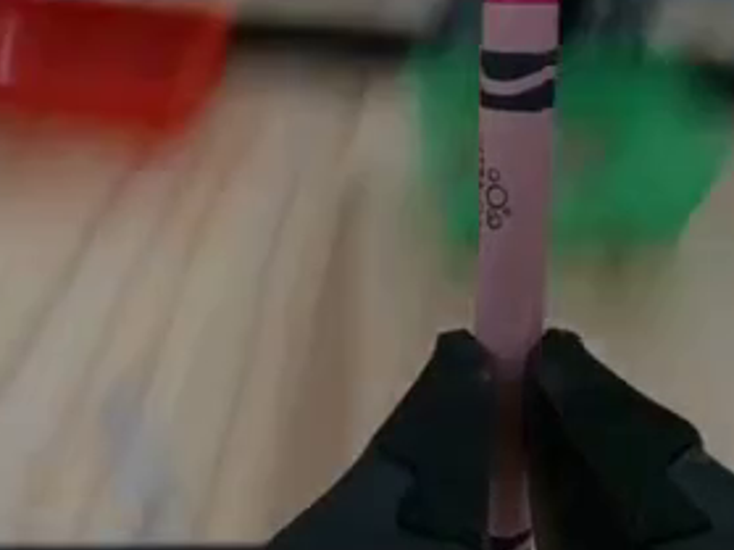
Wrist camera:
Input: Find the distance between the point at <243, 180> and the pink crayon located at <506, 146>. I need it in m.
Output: 0.397
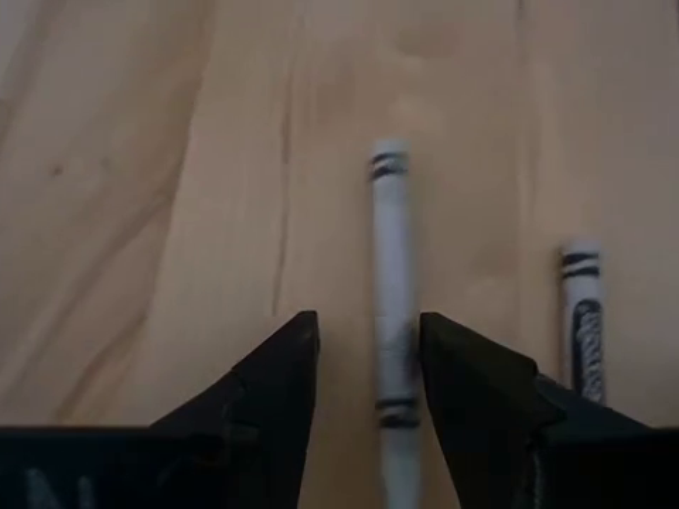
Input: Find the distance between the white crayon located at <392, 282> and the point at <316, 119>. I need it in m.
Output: 0.045
